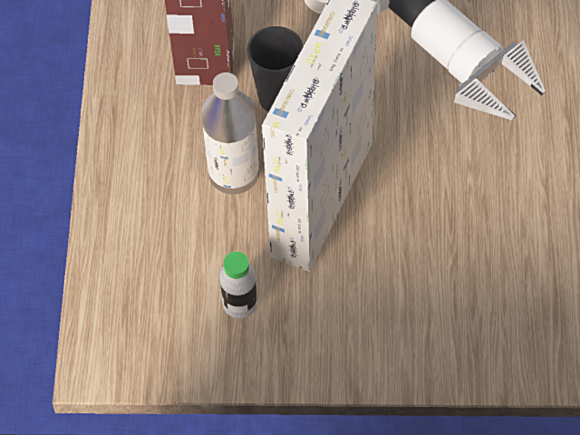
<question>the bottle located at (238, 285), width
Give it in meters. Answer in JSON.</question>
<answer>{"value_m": 0.04}</answer>
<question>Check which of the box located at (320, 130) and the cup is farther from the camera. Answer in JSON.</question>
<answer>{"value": "cup"}</answer>
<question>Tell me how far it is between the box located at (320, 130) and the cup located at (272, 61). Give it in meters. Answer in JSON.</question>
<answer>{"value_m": 0.34}</answer>
